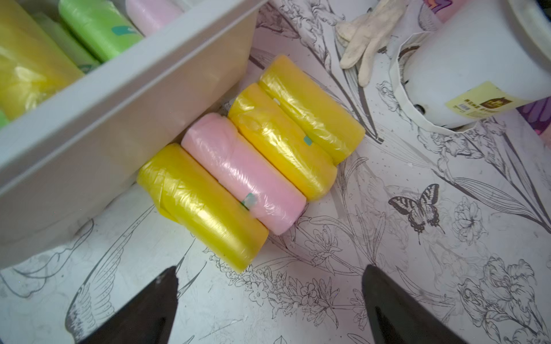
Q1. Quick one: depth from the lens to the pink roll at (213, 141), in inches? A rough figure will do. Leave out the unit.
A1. 7

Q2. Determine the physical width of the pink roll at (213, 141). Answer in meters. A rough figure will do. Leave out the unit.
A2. 0.05

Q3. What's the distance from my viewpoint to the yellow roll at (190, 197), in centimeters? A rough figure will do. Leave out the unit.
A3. 17

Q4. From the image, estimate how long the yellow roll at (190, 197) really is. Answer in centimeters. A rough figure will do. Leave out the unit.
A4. 12

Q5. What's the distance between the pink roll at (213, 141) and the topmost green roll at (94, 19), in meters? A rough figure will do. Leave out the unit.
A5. 0.16

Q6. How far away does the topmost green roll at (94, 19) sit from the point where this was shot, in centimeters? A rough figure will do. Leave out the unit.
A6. 18

